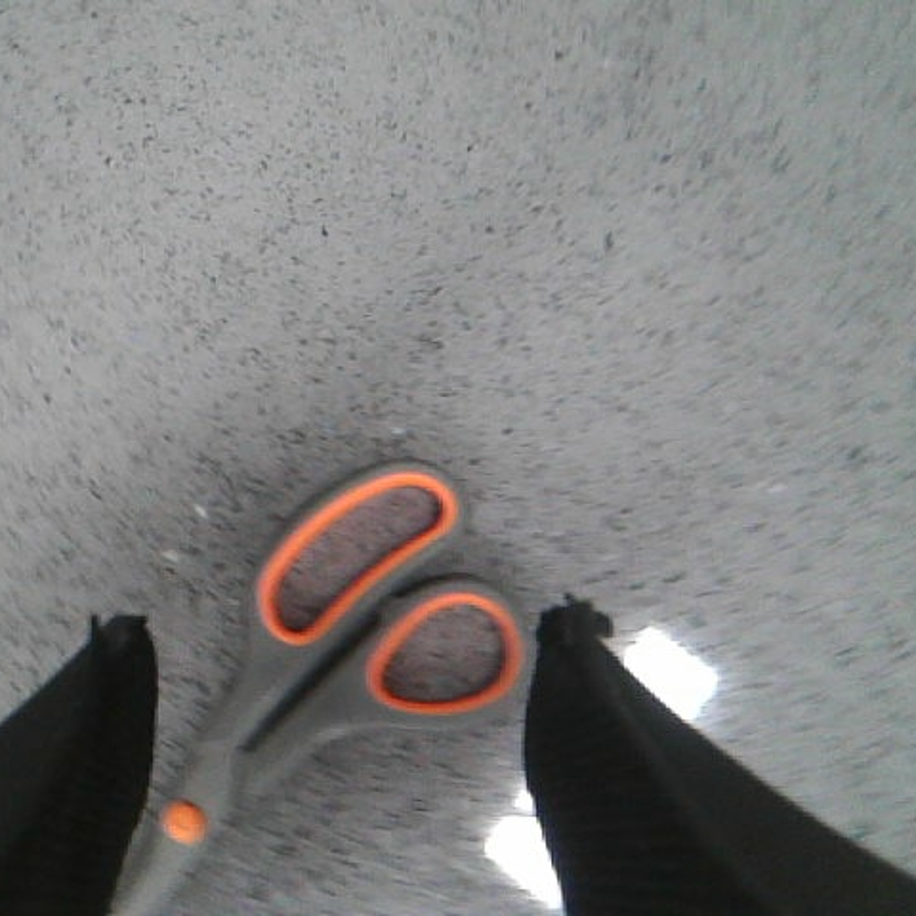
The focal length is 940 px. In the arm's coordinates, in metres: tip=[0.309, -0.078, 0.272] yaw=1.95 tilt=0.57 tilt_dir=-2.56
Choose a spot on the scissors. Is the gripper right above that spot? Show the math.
Scissors: at (357, 623)
Where the gripper would land: (395, 647)
Offset right in the picture ≈ -0.010 m
Offset up in the picture ≈ 0.006 m
Picture right, in the arm's axes = (cos(yaw), sin(yaw)) = (cos(1.95), sin(1.95)) = (-0.370, 0.929)
Picture up, in the arm's axes = (-sin(yaw), cos(yaw)) = (-0.929, -0.370)
Move = offset right * picture right + offset up * picture up = -0.010 * (-0.370, 0.929) + 0.006 * (-0.929, -0.370) = (-0.002, -0.012) m
Goal = tip + move = (0.309, -0.078) + (-0.002, -0.012) = (0.307, -0.090) m
Distance to move = sqrt((-0.002)^2 + (-0.012)^2) = 0.012 m
Lined up (within 0.02 m)? 0.012 < 0.02, so yes
